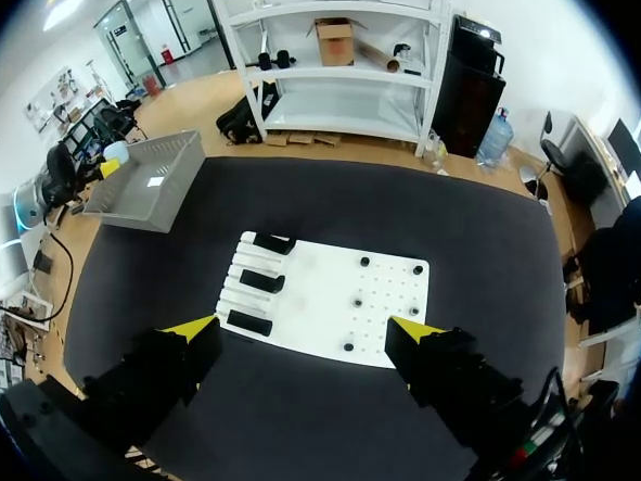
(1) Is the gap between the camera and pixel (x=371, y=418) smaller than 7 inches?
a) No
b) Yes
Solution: a)
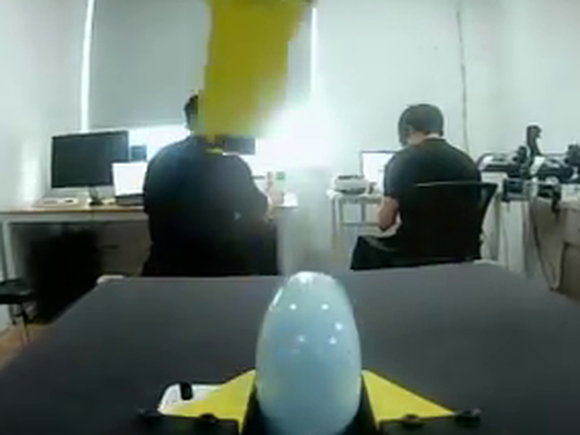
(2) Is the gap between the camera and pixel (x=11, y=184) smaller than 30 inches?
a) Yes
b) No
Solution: b)
